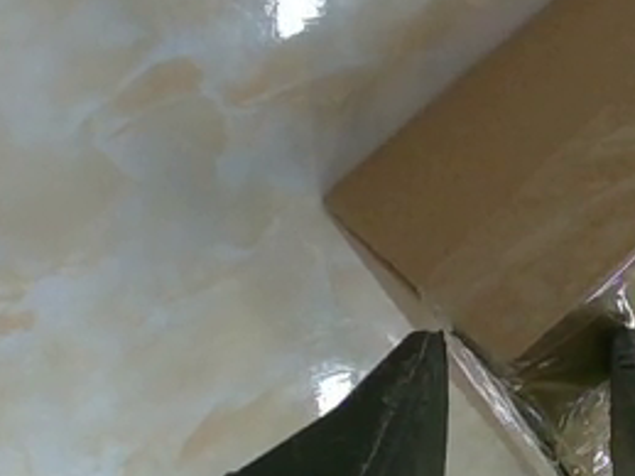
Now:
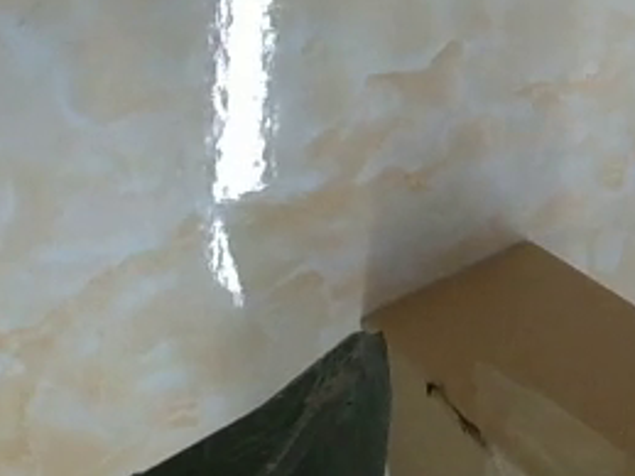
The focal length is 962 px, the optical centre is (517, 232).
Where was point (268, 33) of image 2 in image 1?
out of view
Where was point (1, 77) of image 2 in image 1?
out of view
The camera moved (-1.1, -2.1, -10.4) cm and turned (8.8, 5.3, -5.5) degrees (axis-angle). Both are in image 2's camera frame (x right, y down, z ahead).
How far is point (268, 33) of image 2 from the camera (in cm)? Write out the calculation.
Match in image 1: out of view, so can't triangulate
Depth ~ 22.1 cm
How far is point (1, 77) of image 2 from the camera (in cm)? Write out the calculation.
Match in image 1: out of view, so can't triangulate
Depth ~ 19.1 cm
